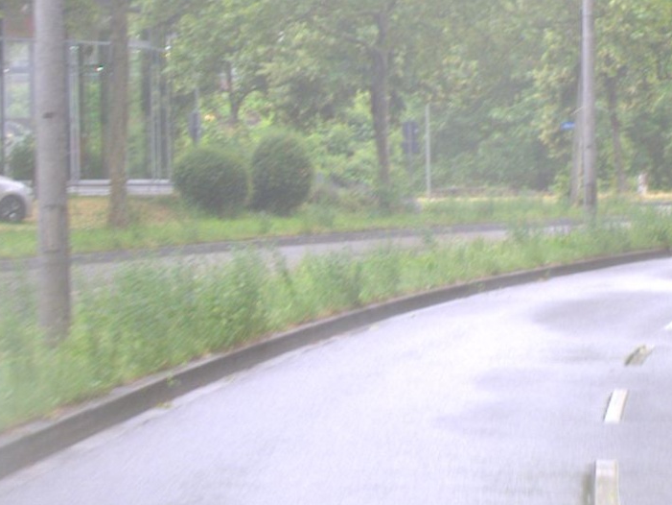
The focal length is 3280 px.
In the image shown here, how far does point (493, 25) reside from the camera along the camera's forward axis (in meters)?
77.0

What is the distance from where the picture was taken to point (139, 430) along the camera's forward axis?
19.4 meters

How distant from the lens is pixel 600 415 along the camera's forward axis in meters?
20.8

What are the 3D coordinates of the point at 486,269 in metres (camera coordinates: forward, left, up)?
(39.78, -1.83, -0.20)

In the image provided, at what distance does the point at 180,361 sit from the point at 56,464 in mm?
5541

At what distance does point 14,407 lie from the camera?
1760 centimetres

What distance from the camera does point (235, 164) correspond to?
253 ft

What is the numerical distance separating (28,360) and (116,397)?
94 cm

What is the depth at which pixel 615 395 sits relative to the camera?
2271 centimetres

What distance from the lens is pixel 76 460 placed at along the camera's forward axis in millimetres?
17127

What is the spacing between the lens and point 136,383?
66.8 ft

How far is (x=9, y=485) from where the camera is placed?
15716 millimetres

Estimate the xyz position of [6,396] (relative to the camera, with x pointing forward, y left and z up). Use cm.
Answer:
(1816, 182, -78)

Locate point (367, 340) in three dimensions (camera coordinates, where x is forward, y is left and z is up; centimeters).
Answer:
(2864, -28, -76)
